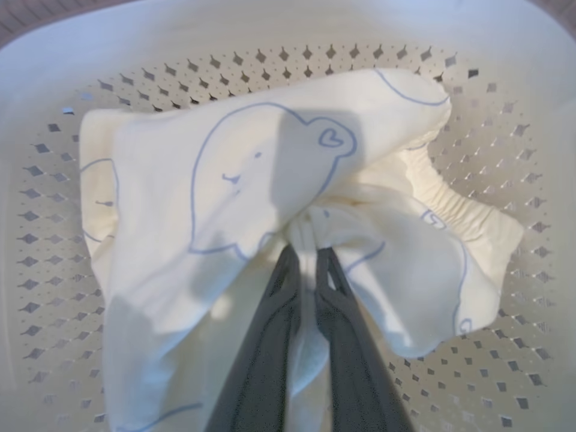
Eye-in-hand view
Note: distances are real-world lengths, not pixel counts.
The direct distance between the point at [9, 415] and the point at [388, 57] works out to 28 cm.
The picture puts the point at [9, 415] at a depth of 16 cm.
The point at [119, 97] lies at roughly 20 cm from the camera.
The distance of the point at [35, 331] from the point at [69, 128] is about 14 cm.
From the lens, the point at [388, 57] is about 15 cm away.
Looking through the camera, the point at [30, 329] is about 20 cm away.
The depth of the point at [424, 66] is 14 cm.
